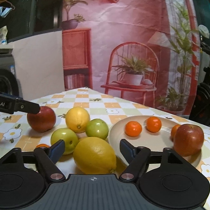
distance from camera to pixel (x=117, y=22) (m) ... 0.74
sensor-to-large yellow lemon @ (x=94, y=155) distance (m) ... 0.12
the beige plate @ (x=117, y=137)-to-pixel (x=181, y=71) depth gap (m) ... 0.66
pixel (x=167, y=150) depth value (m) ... 0.08
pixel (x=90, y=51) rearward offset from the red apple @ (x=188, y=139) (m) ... 0.64
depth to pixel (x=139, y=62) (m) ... 0.86
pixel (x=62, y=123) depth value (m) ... 0.30
